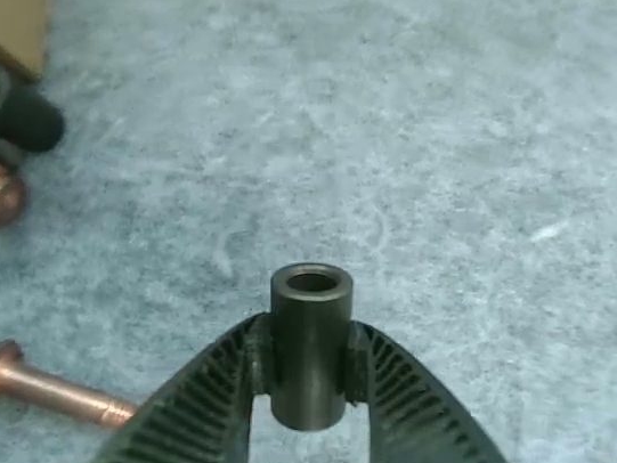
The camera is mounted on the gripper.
Okay, and how long is the black cylindrical sleeve near (311,302)? I need it in centimetres.
=> About 3.8 cm
How wide is the black cylindrical sleeve near (311,302), so I know how far to open the claw? I need it in centimetres.
=> About 1.6 cm
